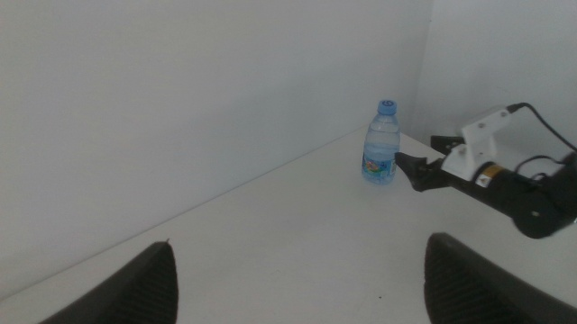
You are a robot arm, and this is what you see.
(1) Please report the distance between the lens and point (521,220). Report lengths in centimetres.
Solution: Estimated at 49.3cm.
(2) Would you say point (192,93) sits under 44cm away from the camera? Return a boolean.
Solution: False
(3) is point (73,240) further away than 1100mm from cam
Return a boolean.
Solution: False
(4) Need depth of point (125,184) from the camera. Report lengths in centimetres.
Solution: I'd say 63.8cm.
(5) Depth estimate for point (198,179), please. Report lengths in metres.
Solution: Looks like 0.724m.
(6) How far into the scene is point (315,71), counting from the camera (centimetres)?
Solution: Maybe 76.6cm.
